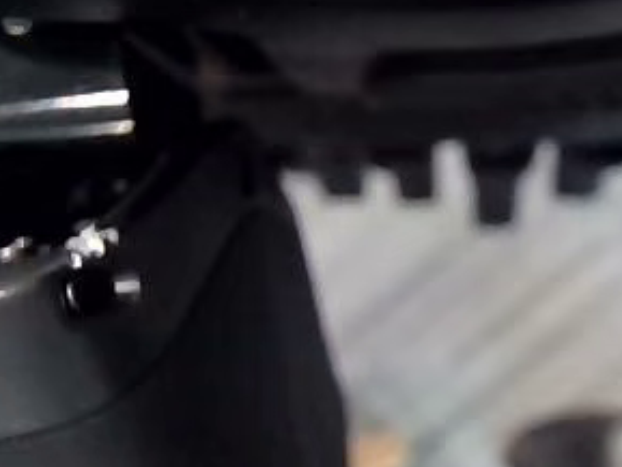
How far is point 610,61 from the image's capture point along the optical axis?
59 millimetres

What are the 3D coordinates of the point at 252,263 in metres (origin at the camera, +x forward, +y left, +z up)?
(0.070, 0.006, -0.003)

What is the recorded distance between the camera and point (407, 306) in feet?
2.25

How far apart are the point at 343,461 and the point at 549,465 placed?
603mm

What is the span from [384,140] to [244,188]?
17 mm

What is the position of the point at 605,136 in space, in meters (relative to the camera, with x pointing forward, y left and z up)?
(0.074, -0.035, 0.011)

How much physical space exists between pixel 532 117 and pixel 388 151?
18 millimetres

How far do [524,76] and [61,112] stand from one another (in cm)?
4.2

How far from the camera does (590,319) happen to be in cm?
59.5

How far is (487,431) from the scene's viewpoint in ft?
2.09

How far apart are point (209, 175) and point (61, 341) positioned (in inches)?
0.83

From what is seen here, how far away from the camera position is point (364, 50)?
5.8cm

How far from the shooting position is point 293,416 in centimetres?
7.3

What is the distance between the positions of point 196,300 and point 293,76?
0.076 feet

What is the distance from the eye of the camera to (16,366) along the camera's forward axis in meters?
0.05

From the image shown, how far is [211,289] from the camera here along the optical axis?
2.54 inches

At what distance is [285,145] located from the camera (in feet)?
0.24

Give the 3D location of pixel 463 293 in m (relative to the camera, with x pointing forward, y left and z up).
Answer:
(0.656, -0.158, -0.063)
